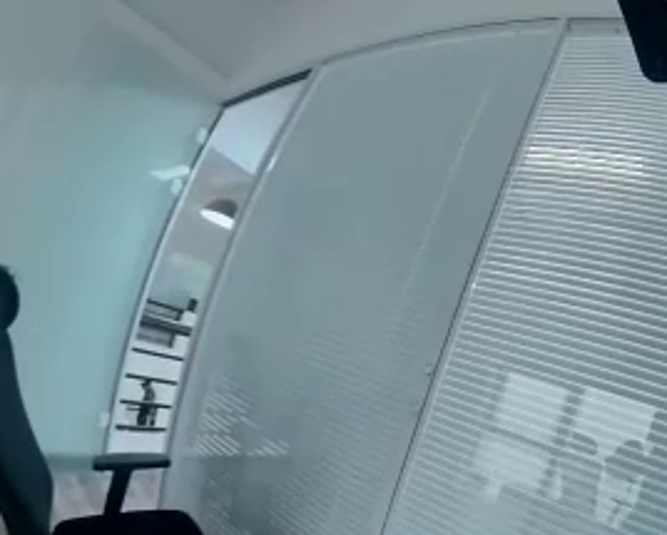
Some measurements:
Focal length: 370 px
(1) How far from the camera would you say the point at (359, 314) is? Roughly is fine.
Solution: 107 cm
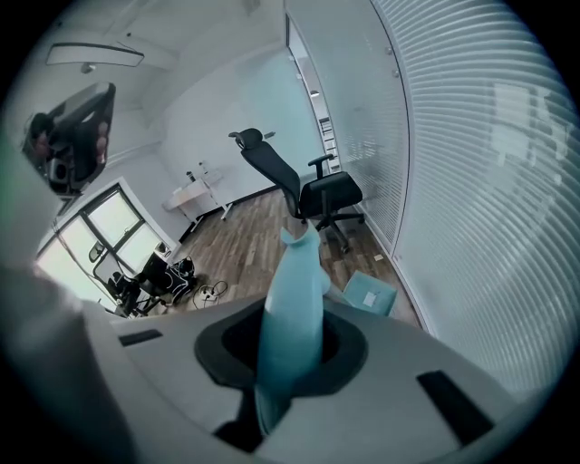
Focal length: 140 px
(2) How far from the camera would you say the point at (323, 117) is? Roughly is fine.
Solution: 202 cm
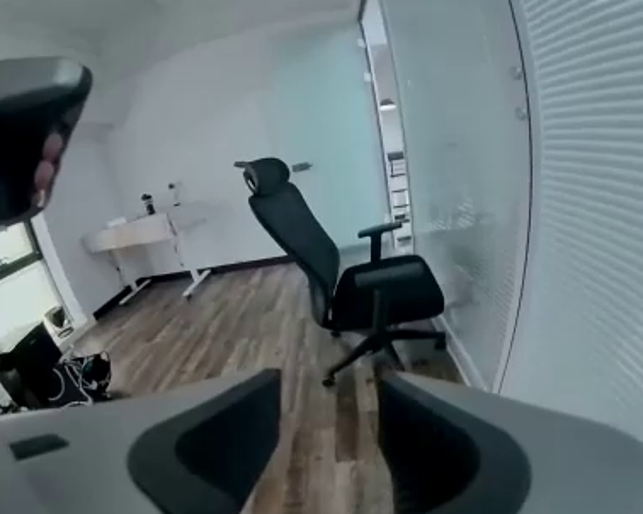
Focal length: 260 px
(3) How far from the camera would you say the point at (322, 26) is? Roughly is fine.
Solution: 198 cm
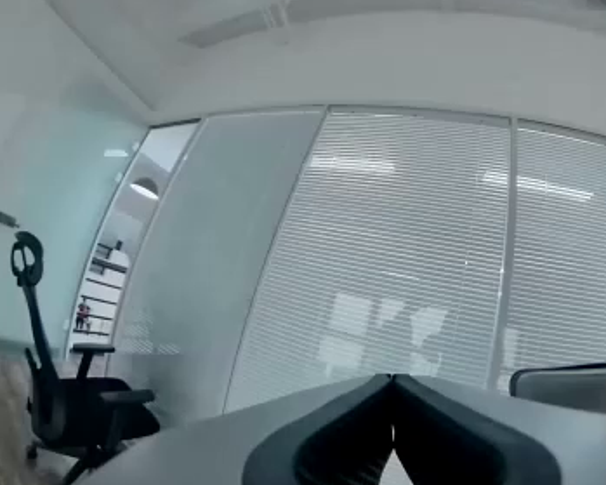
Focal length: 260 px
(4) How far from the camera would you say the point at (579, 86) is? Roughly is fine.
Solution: 84 cm
